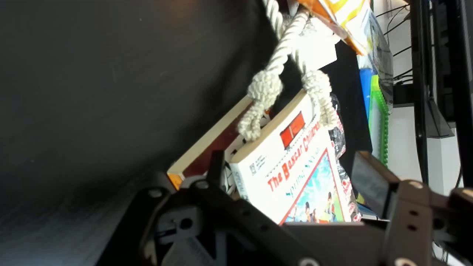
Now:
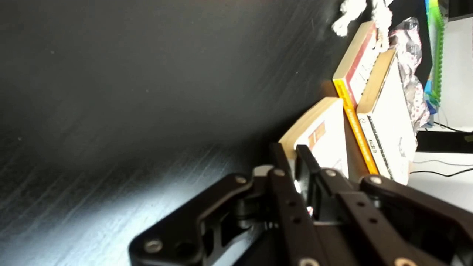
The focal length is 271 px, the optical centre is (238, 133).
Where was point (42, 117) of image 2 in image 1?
out of view
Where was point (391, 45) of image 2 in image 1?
hidden
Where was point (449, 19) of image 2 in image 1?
[394, 105]
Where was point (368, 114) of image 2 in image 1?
hidden
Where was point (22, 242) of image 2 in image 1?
out of view
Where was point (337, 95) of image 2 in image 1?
hidden
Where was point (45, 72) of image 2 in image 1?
out of view
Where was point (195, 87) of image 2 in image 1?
out of view
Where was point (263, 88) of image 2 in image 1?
out of view
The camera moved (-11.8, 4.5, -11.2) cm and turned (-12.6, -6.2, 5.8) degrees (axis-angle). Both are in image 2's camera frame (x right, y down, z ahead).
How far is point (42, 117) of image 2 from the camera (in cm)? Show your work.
In image 1: out of view, so can't triangulate
Depth by eye ≈ 10.6 cm
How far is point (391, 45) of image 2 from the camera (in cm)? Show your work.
In image 1: hidden, so can't triangulate
Depth by eye ≈ 35.7 cm
